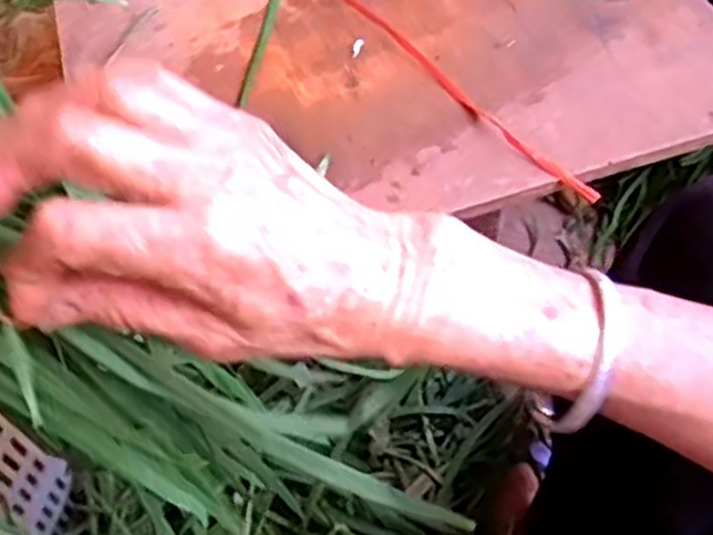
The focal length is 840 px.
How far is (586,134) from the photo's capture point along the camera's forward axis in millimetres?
525

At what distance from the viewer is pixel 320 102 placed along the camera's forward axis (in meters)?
0.555

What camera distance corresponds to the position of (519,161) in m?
0.515

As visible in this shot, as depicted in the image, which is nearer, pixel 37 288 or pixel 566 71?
pixel 37 288

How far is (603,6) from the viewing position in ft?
1.929

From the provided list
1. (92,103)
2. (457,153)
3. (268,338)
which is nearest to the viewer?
(92,103)

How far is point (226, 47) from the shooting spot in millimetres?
593

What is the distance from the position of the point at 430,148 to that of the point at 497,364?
0.854 feet

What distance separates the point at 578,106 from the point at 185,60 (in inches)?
10.78

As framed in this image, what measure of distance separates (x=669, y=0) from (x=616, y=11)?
0.038 metres

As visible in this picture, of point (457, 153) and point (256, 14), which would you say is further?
point (256, 14)

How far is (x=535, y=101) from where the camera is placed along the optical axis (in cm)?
54.9

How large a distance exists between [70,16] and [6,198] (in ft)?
1.418

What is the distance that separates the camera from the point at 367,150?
0.530m

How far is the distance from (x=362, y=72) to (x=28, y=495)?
39.3 centimetres

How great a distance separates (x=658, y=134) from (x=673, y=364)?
10.48 inches

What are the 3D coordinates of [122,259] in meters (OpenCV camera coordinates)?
(-0.067, -0.002, 0.235)

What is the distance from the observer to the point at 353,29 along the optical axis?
590mm

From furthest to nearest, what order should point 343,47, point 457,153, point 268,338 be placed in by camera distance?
point 343,47 > point 457,153 > point 268,338

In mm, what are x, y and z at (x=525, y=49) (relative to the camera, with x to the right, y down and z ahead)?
(115, -149, 568)

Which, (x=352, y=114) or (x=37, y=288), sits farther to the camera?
(x=352, y=114)

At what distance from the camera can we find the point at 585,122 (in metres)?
0.531

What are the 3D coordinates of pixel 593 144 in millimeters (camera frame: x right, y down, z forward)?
(147, -77, 521)
